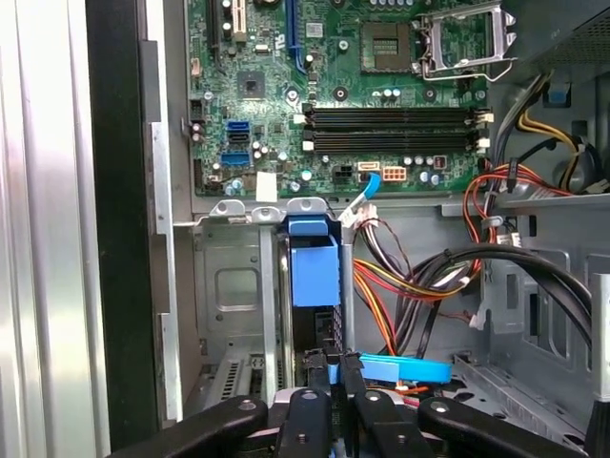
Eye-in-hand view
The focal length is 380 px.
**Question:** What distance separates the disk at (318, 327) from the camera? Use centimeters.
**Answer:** It's about 17.2 cm away.

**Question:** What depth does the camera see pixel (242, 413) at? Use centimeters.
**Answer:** The depth is 10.2 cm.

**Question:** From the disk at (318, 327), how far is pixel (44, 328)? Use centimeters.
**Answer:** Around 26.3 cm, point to point.

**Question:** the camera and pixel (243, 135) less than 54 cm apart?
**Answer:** yep

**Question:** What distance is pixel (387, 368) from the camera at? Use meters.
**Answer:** 0.168 m or so.

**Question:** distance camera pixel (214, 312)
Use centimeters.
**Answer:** Estimated at 31.3 cm.

